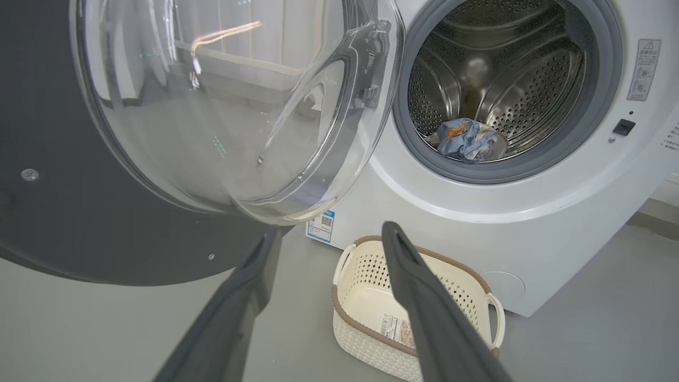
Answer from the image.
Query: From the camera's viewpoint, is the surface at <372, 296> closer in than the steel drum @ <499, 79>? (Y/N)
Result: Y.
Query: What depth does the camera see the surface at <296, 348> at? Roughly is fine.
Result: 47 cm or so.
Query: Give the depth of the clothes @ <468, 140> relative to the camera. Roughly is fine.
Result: I'd say 52 cm.
